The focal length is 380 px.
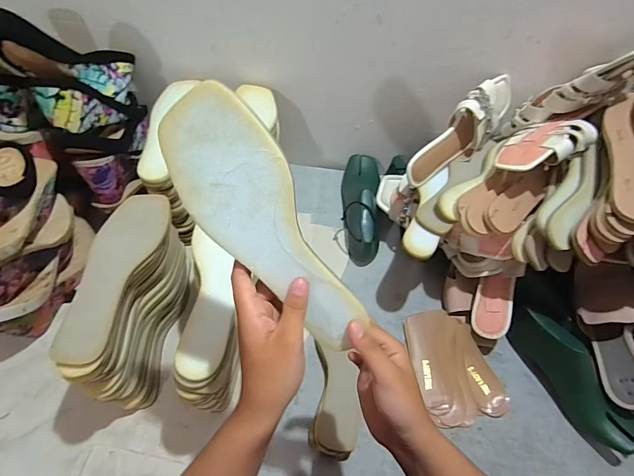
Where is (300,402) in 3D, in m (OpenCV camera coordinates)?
(-0.025, 0.255, 0.592)

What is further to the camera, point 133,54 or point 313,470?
point 133,54

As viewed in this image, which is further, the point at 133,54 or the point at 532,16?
the point at 133,54

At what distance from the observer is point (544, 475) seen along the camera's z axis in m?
0.554

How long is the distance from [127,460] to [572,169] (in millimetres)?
767

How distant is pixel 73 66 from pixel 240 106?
42.8 cm

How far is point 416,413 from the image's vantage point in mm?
321

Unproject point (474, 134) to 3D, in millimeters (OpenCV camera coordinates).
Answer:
(266, -174, 643)

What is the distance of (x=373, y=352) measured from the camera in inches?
12.79

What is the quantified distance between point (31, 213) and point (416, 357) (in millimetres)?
618

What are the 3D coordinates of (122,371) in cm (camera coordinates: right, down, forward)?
(-25.4, 17.4, 49.8)

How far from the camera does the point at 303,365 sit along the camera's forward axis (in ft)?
0.966

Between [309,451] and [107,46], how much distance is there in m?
0.747

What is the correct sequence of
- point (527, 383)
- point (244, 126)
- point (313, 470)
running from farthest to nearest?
point (527, 383)
point (313, 470)
point (244, 126)

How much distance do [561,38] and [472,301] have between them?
0.433 metres

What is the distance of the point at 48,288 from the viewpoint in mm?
578

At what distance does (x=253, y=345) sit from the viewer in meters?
0.291

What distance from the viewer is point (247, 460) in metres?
0.293

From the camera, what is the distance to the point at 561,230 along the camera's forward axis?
514mm

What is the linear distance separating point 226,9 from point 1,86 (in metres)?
0.345

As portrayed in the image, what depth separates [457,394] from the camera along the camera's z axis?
60.3 cm

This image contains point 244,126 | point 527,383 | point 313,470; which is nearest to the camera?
point 244,126

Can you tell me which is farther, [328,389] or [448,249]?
[448,249]
